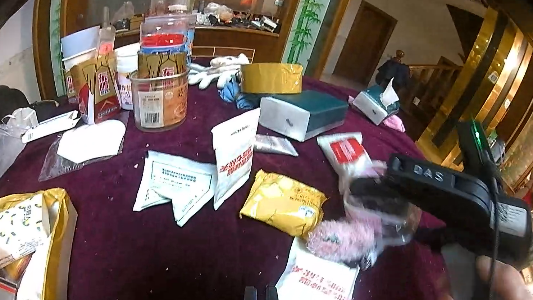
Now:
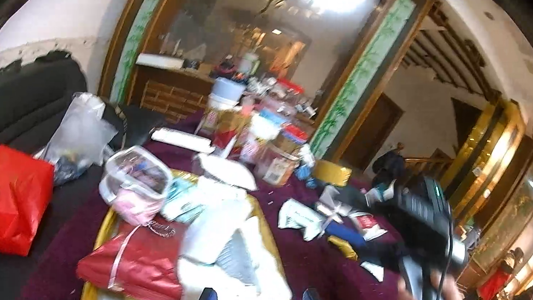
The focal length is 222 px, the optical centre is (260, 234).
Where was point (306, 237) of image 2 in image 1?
[179, 219]
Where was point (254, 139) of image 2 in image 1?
[126, 78]
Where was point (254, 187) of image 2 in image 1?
[118, 149]
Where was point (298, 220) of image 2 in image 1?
[163, 187]
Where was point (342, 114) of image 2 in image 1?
[315, 20]
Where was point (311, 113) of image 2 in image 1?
[273, 25]
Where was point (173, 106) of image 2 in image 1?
hidden
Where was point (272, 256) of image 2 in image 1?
out of view
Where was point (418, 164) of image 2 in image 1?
[425, 72]
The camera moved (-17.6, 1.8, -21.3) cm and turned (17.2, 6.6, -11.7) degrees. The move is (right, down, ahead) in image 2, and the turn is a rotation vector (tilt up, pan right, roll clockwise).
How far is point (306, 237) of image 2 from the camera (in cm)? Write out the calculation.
In image 1: (179, 219)
Lens distortion: small
Corrected for the turn = (179, 219) rotated by (-17.2, -6.6, 11.7) degrees = (145, 267)
Parallax in x = 145 − 306 = -161 px
Pixels from centre = 145 − 260 = -115 px
Depth = (focal length × move right − pixels from centre × move ahead) / parallax = (222 × (-17.6) − (-115) × (-21.3)) / (-161) = (-3907.2 − 2449.5) / (-161) = -6356.7 / (-161) = 39.5 cm
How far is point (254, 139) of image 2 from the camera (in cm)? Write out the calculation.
In image 1: (126, 78)
Lens distortion: too large to triangulate
Depth by eye ≈ 48.6 cm
